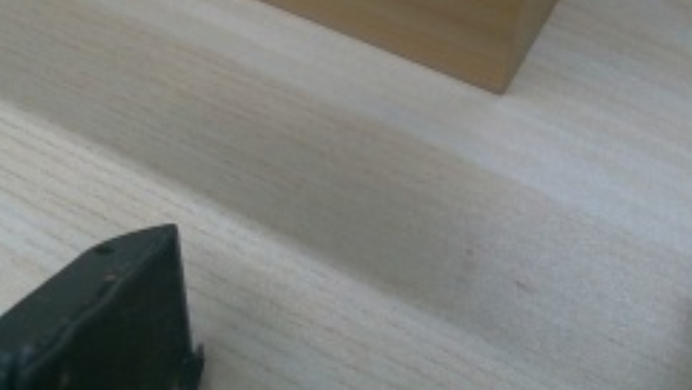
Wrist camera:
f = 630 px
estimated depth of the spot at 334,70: 128 millimetres
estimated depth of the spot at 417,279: 103 millimetres
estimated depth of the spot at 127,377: 72 millimetres
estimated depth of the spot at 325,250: 108 millimetres
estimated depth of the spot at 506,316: 99 millimetres
